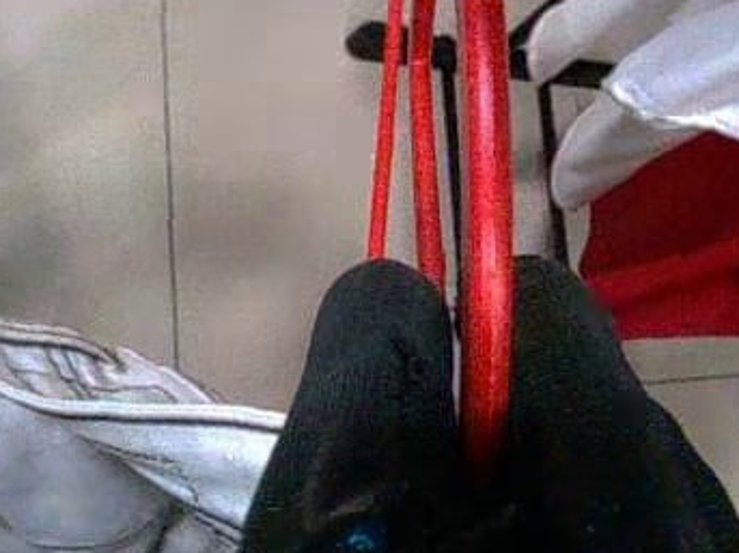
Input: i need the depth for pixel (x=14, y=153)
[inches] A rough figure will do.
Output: Close to 32 in.
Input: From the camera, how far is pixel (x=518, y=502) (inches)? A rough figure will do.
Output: Maybe 3 in.
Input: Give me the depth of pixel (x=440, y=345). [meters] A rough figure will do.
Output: Close to 0.08 m.
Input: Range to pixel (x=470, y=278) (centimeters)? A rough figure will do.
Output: It's 7 cm away.
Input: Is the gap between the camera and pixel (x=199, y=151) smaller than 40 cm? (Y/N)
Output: N.
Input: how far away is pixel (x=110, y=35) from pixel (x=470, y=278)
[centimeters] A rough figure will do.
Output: Looks like 86 cm.
